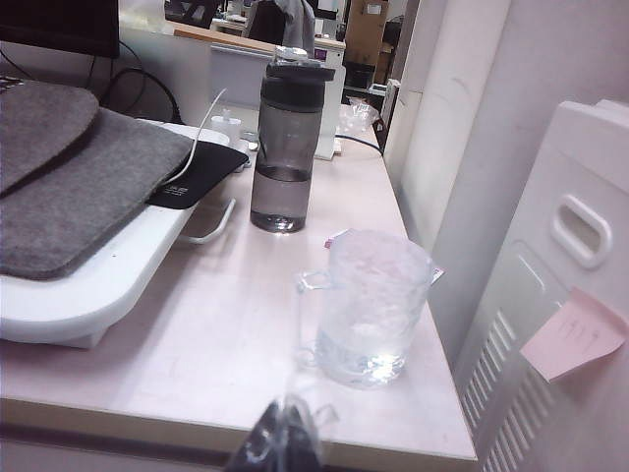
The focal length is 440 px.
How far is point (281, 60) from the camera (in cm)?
44.2
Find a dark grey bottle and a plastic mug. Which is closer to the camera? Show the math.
Dark grey bottle: pixel (285, 147), depth ≈ 48.0 cm
Plastic mug: pixel (369, 306), depth ≈ 31.2 cm
Depths: 31.2 < 48.0
Closer: plastic mug
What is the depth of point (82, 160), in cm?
41.1
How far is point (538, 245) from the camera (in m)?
0.445
